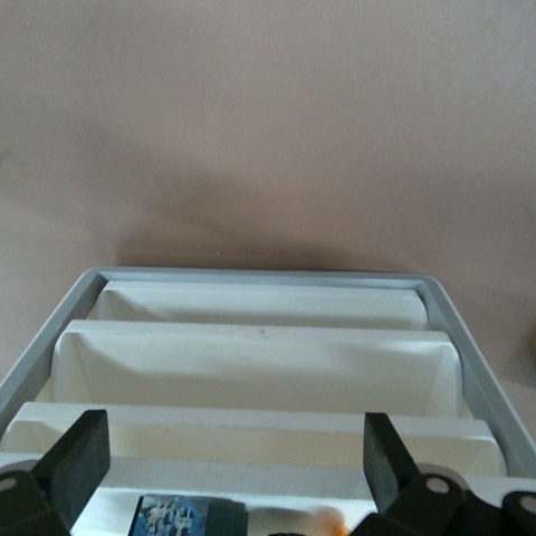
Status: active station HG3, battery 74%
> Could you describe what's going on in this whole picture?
A pale plastic container with a grey rim and several white dividers sits against a plain tan surface. Two black gripper fingers reach in from the bottom, and between them is a dark item with a blue and white picture on it. A small, blurry orange and pinkish thing is beside it.
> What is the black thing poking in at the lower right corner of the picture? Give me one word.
Gripper
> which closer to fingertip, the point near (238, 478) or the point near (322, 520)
the point near (238, 478)
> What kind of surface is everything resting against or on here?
It is a plain, smooth beige or tan surface with some soft shadows on it.
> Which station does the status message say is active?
Station HG3
